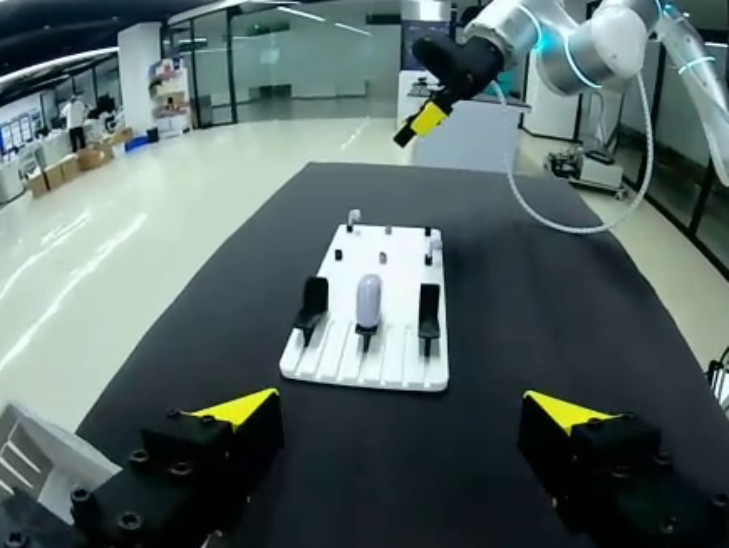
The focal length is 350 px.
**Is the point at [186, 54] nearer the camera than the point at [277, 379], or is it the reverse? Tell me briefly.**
The point at [277, 379], I think.

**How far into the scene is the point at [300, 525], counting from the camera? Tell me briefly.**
Its depth is about 19.9 cm.

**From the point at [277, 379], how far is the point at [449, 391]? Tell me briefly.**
Best guess: 15.8 cm.

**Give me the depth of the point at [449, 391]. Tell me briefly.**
29.4 cm.

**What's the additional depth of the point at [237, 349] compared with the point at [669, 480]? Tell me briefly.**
Around 30.6 cm, I think.

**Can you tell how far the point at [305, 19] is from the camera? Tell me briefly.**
The camera is 412.6 cm from the point at [305, 19].

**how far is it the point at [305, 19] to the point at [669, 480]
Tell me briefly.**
I get 561.9 cm.

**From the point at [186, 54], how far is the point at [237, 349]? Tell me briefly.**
Just about 634.4 cm.

